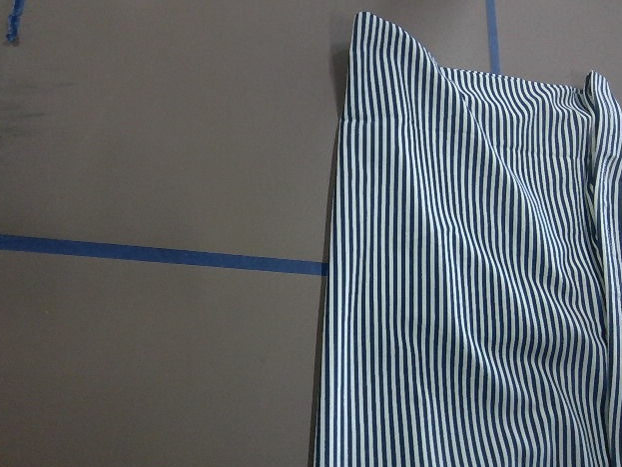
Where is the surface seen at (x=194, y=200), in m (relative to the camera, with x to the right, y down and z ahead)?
(-0.084, -0.024, 0.334)

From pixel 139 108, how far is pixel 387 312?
0.780 ft

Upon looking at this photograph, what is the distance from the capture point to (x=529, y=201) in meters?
0.384

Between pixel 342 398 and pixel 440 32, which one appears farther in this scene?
pixel 440 32

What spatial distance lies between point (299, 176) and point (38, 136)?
0.184 metres

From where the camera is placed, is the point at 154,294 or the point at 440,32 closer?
the point at 154,294

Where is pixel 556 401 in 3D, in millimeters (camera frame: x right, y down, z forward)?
(186, 127, 350)

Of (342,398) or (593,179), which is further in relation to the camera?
(593,179)

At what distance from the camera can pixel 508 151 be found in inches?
15.76

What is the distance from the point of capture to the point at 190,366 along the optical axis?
12.10 inches

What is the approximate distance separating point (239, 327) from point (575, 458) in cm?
26.9

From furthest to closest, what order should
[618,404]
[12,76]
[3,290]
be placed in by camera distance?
[618,404], [12,76], [3,290]

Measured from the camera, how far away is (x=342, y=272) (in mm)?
343

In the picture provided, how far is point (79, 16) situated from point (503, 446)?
447 mm

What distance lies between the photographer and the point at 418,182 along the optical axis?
0.369 meters

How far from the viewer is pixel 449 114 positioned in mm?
390

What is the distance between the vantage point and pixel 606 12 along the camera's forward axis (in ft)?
1.558

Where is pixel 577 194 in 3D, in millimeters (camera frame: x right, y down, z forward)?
(235, -34, 409)

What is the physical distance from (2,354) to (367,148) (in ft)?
0.947

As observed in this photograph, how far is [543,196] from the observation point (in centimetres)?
39.9

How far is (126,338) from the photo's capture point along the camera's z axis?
0.303 m

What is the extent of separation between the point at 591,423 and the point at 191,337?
1.024 feet

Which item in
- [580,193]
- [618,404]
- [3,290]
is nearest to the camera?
[3,290]
